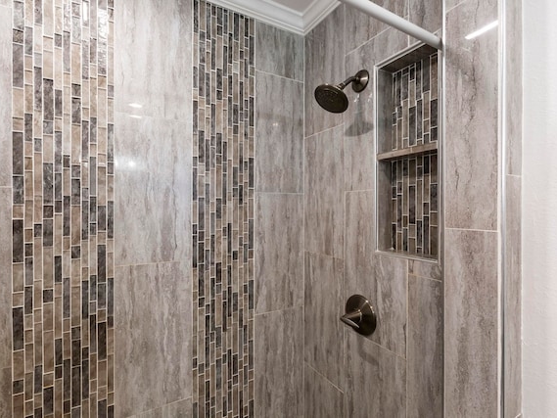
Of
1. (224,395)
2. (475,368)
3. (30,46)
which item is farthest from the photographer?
(224,395)

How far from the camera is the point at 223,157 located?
122cm

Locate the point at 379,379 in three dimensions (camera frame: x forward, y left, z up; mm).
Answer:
(1039, -343, -583)

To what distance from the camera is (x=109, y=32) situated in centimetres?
100

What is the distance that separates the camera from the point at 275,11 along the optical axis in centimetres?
132

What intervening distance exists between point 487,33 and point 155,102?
99 centimetres

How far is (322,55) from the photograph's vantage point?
1.31 m

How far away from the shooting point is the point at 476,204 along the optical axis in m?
0.66

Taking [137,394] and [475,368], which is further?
[137,394]

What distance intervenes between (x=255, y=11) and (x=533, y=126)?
44.0 inches

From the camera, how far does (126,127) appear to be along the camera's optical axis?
3.38 ft

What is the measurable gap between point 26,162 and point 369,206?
3.65 feet

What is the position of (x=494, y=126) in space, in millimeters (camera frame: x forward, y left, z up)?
(627, -437, 167)

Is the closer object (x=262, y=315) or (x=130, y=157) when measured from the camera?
(x=130, y=157)

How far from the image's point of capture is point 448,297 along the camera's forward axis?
0.70m

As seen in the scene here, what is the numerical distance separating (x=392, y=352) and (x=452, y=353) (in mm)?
337

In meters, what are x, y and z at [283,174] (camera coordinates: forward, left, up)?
(1.38, -0.02, 0.16)

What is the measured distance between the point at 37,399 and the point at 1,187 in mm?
657

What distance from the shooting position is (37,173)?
2.93 feet

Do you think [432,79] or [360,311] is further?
[360,311]

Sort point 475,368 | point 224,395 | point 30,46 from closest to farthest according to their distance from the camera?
point 475,368
point 30,46
point 224,395

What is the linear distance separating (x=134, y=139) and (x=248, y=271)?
0.69 metres

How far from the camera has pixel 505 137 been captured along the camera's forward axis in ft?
2.05
